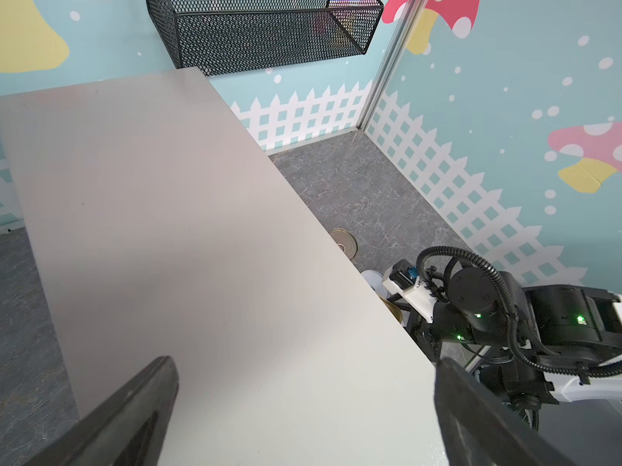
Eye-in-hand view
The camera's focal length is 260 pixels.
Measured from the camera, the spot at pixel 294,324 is 205 mm away.
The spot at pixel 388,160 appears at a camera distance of 909 mm.
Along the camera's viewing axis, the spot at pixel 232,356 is 183 mm out.
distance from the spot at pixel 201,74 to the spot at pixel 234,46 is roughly 71 mm
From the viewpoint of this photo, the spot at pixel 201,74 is 333 mm away.
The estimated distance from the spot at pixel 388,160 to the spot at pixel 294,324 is 815 mm.
